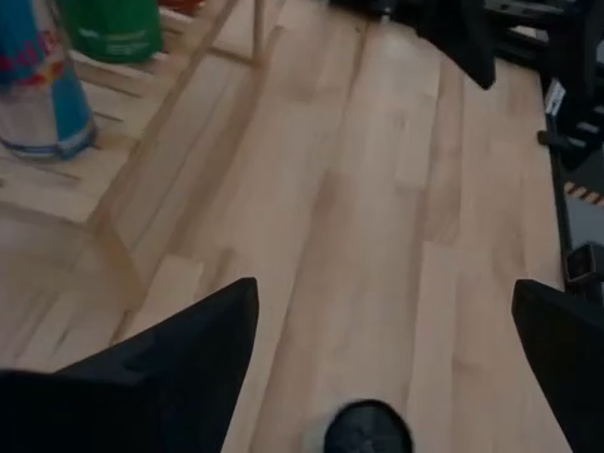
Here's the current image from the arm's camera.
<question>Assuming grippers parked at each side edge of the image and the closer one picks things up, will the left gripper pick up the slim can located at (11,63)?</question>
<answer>yes</answer>
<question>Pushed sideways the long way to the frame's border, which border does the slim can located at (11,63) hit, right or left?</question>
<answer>right</answer>
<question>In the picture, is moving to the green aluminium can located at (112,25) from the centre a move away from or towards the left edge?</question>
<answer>towards</answer>
